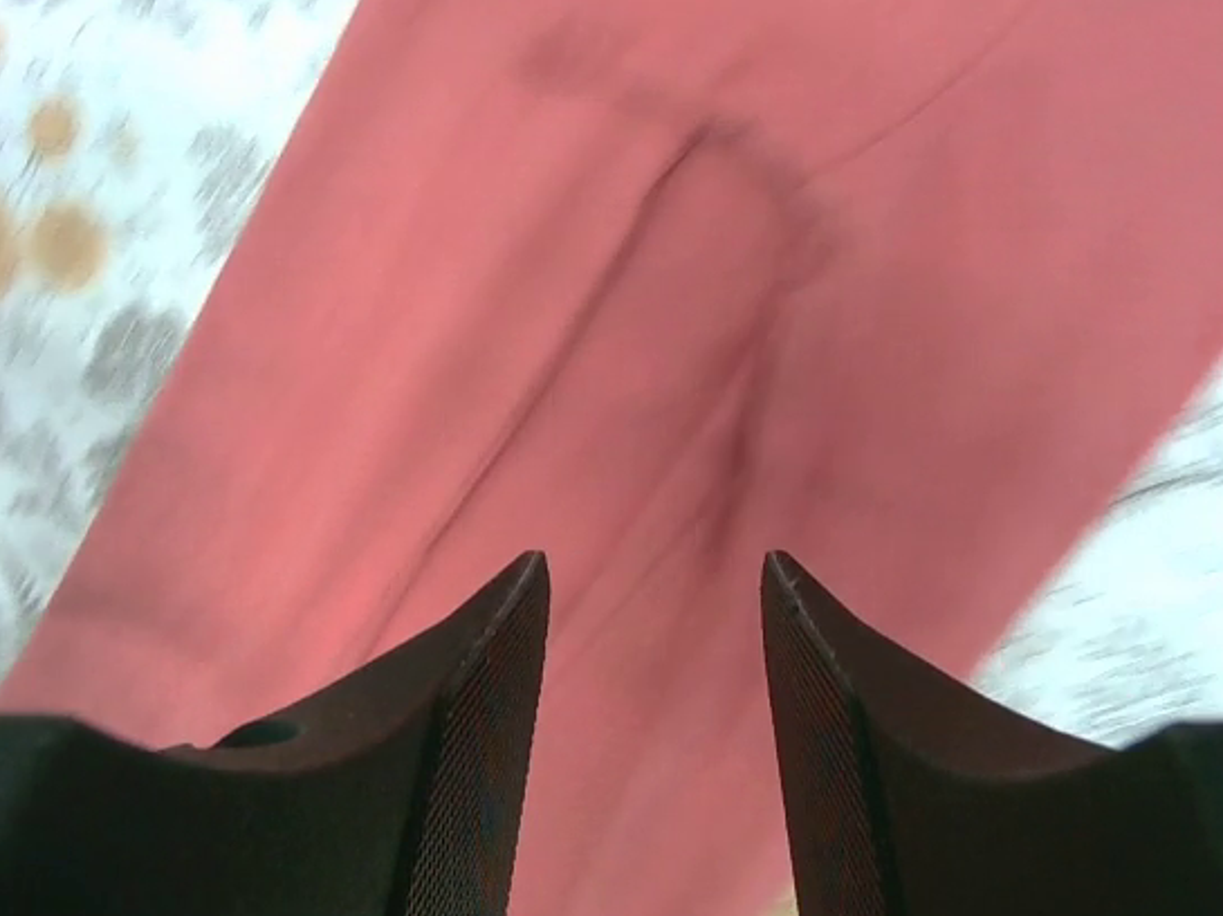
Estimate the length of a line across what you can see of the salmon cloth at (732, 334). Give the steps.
Physical size ≈ 25.9 cm
Endpoints: (310, 105), (1083, 524)
Size in the image = √((1083 − 310)² + (524 − 105)²) = 879 px
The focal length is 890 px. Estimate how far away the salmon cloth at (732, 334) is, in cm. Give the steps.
Depth = focal length × physical size ÷ size in the image = 890 × 25.9 ÷ 879 = 26.2 cm
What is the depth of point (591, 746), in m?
0.280
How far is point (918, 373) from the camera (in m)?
0.240
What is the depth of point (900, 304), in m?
0.239
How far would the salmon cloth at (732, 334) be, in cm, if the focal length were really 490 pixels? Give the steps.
Depth = focal length × physical size ÷ size in the image = 490 × 25.9 ÷ 879 = 14.4 cm
